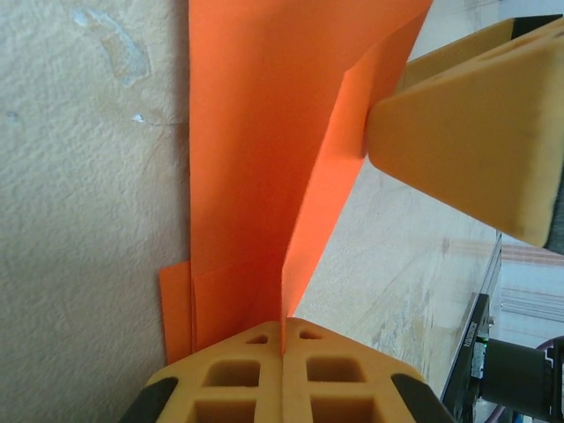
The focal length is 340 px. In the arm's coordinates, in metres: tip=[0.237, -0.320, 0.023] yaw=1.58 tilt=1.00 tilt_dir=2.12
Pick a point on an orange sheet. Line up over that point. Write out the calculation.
Orange sheet: pixel (288, 74)
Going straight down, the gripper lands at: (258, 328)
Gap right in the image ~ 0.002 m
Gap up in the image ~ 0.072 m
Image right, in the arm's axes = (cos(yaw), sin(yaw)) = (cos(1.58), sin(1.58)) = (-0.009, 1.000)
Image up, in the arm's axes = (-sin(yaw), cos(yaw)) = (-1.000, -0.009)
Move = gap right * image right + gap up * image up = 0.002 * (-0.009, 1.000) + 0.072 * (-1.000, -0.009) = (-0.072, 0.001) m
New position = tip + move = (0.237, -0.320) + (-0.072, 0.001) = (0.165, -0.319) m
Length of the move = sqrt((-0.072)**2 + 0.001**2) = 0.072 m
Lined up to begin with (within 0.02 m)? 0.072 >= 0.02, so no
